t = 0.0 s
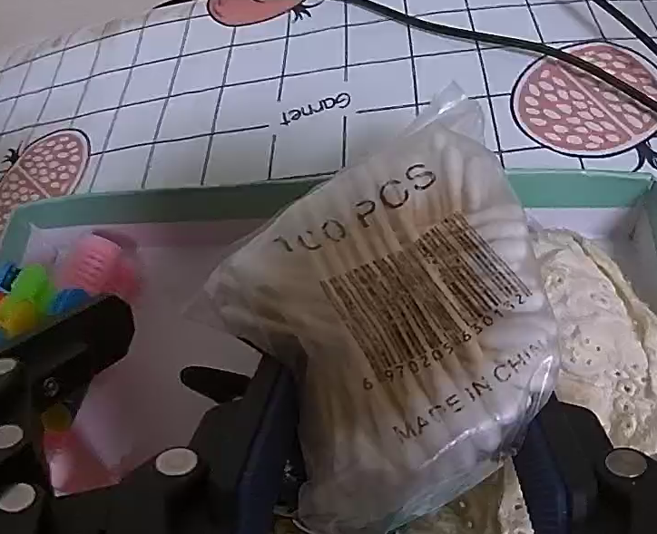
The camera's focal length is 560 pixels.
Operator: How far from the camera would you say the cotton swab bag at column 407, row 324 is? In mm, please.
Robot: It's roughly 97 millimetres from the lens.
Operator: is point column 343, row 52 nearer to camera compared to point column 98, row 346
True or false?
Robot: False.
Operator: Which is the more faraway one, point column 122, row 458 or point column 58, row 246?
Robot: Point column 58, row 246 is further away.
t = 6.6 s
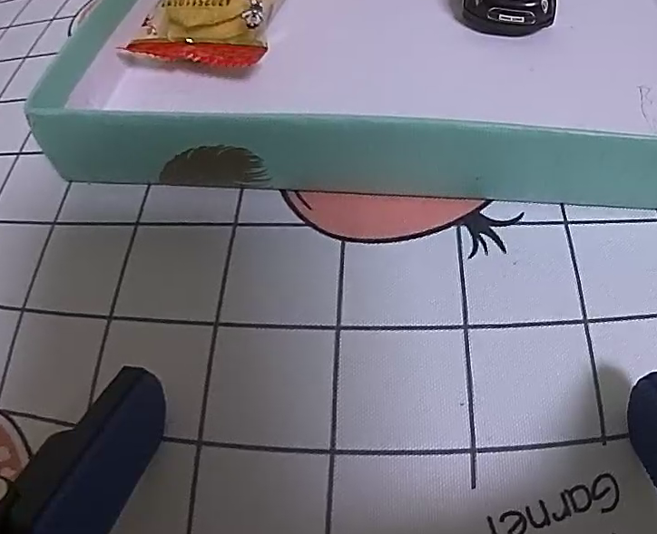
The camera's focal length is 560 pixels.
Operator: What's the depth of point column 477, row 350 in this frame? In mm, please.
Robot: Maybe 122 millimetres.
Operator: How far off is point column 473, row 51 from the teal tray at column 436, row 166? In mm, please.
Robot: Around 65 millimetres, point to point.
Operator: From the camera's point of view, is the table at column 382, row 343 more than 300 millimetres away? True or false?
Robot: False.
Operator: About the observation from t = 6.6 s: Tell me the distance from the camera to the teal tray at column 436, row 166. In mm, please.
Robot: 133 millimetres from the camera.
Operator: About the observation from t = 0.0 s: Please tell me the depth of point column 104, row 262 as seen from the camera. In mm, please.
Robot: About 187 millimetres.
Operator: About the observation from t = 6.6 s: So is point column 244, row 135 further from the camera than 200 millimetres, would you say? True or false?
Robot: False.
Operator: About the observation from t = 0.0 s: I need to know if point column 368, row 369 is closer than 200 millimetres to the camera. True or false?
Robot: True.
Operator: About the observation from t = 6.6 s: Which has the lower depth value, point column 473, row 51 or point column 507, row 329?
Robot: Closer: point column 507, row 329
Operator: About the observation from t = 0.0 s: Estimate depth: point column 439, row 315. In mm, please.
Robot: Approximately 96 millimetres.
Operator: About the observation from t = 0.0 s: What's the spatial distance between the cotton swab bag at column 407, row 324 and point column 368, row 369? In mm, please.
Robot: It's about 11 millimetres.
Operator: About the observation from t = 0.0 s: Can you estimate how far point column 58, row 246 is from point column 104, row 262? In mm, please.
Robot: That's roughly 32 millimetres.
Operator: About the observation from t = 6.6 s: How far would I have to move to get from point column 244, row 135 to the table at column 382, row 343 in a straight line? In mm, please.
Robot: 59 millimetres or so.
